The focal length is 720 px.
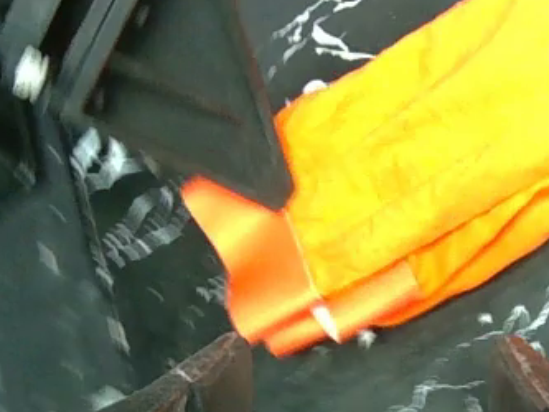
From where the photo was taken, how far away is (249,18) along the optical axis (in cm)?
32.7

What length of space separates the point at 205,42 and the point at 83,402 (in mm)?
155

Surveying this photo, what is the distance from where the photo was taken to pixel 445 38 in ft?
0.812

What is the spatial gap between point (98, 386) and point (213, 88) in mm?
135

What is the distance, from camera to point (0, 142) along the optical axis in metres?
0.370

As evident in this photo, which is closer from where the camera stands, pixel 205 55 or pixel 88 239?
pixel 205 55

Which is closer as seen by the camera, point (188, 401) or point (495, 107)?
point (188, 401)

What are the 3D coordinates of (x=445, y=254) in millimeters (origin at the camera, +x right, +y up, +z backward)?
(55, -15, -223)

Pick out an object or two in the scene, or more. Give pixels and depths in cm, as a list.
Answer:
- orange strip (528, 142): 21.5 cm

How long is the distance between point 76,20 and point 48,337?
149 millimetres

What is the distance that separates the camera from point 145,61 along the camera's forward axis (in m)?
0.238

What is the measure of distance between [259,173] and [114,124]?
49mm

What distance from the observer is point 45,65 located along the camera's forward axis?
221 mm

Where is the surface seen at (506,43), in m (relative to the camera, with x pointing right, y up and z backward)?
(0.076, 0.054, -0.230)

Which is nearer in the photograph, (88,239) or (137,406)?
(137,406)

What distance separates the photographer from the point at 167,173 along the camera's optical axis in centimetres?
31.8

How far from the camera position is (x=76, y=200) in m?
0.343

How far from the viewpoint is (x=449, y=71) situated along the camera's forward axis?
24.2 cm
